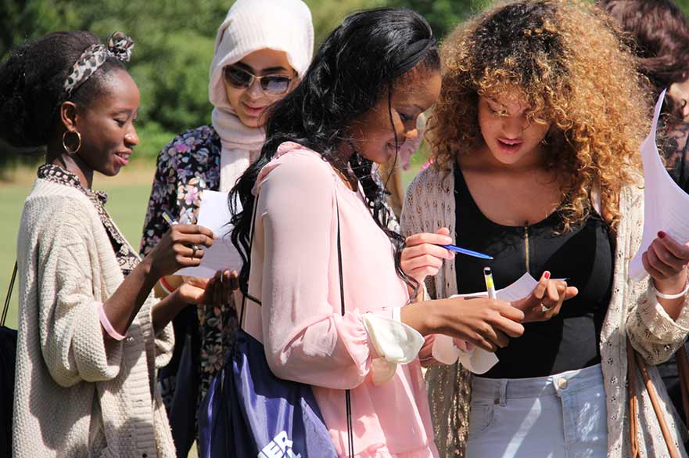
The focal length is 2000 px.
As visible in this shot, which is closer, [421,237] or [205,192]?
[421,237]

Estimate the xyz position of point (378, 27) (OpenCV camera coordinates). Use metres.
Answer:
(0.08, -0.48, 4.77)

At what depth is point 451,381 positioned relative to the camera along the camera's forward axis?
6.09 meters

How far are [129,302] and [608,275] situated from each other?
1412 millimetres

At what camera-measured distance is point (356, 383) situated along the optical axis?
4430 mm

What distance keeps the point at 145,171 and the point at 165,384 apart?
35003 millimetres

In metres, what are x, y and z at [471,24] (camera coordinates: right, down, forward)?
(0.41, -0.65, 6.37)

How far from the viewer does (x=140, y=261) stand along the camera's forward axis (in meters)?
6.07

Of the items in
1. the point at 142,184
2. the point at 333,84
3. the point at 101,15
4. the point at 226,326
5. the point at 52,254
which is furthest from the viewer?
the point at 101,15

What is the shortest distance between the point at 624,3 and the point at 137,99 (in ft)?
6.87

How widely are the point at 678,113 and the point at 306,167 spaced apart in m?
3.25

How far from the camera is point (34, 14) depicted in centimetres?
4900

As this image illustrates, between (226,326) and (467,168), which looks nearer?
(467,168)

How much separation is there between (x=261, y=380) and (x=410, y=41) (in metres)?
0.91

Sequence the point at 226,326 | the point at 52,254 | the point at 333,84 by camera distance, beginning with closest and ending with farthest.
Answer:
the point at 333,84 → the point at 52,254 → the point at 226,326

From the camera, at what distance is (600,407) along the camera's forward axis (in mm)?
5805

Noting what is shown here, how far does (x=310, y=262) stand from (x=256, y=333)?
0.38m

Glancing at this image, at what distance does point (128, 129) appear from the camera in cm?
654

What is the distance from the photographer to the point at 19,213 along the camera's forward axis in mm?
29500

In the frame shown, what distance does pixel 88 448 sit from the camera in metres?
5.76

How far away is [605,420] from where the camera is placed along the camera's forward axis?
19.0 ft

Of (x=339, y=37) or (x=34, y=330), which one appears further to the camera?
(x=34, y=330)

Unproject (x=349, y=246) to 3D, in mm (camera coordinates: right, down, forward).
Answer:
(12, 39, 4555)
